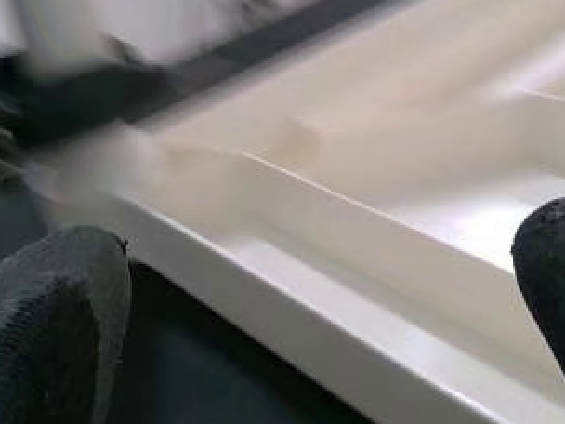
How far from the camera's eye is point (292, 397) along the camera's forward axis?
242 mm

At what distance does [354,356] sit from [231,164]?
0.12 meters

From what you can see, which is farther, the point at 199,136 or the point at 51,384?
the point at 199,136

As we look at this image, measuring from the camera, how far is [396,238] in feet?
0.83

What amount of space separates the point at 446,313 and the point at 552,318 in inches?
6.01

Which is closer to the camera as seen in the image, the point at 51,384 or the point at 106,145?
the point at 51,384

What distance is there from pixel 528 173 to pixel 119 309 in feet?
0.87

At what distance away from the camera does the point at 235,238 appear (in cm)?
29.6

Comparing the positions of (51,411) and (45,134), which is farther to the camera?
(45,134)

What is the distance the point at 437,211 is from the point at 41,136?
161mm

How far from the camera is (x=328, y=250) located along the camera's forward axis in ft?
0.91

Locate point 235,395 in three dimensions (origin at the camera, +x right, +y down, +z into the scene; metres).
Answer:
(-0.015, 0.058, 0.245)

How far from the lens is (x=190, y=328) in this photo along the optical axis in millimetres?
269

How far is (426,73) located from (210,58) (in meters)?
0.15

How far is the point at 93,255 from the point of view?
91 millimetres

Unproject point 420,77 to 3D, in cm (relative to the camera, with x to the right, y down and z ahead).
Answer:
(7.1, -6.9, 38.5)

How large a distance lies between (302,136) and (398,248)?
9.6cm

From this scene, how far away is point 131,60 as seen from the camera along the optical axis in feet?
1.04

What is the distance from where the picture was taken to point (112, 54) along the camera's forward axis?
0.31 m

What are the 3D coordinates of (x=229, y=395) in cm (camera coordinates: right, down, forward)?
(-1.7, 5.8, 24.5)

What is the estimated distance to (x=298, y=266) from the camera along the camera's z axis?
27.4 cm
